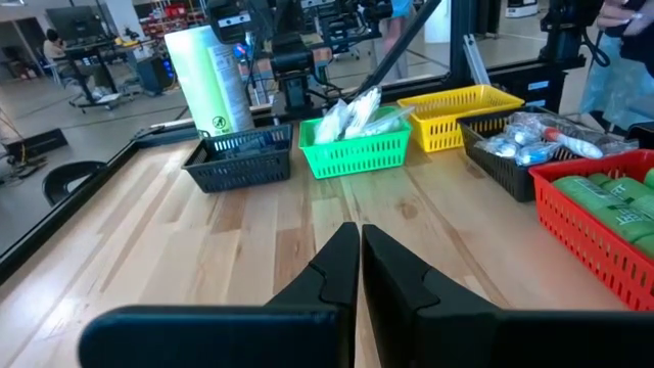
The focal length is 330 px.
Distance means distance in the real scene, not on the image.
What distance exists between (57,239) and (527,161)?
1.896ft

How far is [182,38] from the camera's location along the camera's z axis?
0.54 m

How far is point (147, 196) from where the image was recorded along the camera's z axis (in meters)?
0.52

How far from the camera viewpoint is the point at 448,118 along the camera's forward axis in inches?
18.01

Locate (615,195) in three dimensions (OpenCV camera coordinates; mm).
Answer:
(237, 7, 271)

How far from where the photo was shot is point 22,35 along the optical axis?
3.83m

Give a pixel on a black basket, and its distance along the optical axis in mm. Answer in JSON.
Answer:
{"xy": [500, 168], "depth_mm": 370}

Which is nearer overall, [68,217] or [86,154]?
[68,217]

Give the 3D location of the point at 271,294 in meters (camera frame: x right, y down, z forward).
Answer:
(-0.053, 0.098, 0.301)

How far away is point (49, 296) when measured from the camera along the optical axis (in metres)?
0.35

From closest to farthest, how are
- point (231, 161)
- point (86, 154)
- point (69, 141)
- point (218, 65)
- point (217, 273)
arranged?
1. point (217, 273)
2. point (231, 161)
3. point (218, 65)
4. point (86, 154)
5. point (69, 141)

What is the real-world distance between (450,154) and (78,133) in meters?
5.15

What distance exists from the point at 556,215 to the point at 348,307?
0.30 meters

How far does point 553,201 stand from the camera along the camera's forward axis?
282 millimetres

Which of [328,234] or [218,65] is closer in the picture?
[328,234]

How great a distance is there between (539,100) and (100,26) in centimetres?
488.5

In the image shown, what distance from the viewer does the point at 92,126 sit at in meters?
4.33

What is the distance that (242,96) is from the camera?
630 mm
